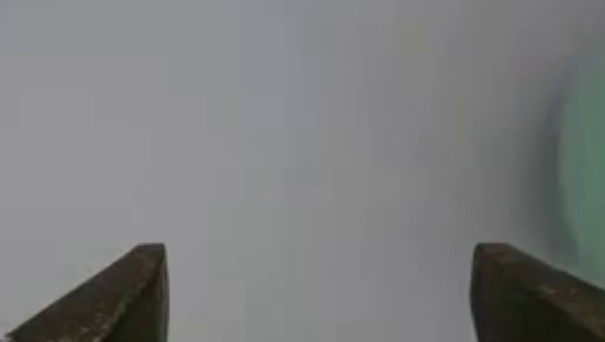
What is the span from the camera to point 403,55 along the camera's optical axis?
0.915 ft

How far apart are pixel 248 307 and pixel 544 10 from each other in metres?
0.152

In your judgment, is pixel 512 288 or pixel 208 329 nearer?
pixel 512 288

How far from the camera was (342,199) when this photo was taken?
0.900 ft

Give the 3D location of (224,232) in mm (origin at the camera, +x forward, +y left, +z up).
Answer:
(271, 28, -22)

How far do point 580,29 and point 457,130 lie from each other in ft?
0.193

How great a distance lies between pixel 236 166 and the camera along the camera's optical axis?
273 millimetres

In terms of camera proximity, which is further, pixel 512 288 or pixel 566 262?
pixel 566 262

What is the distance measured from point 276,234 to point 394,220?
0.042 m

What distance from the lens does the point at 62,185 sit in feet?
0.884

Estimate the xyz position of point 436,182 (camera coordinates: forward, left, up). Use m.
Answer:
(0.276, -0.047, -0.004)

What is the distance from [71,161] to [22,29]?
52mm

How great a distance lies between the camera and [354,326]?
27.2 cm

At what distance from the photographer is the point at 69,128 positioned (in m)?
0.271

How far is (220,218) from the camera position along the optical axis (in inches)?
10.70

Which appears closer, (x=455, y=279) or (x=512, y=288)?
(x=512, y=288)

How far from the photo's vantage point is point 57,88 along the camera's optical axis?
0.892 ft

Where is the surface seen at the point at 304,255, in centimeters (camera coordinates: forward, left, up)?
(27.2, 0.0, -3.0)

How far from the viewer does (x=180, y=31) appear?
0.904 ft

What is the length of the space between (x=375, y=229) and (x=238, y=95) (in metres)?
0.069

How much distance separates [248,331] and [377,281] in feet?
0.160
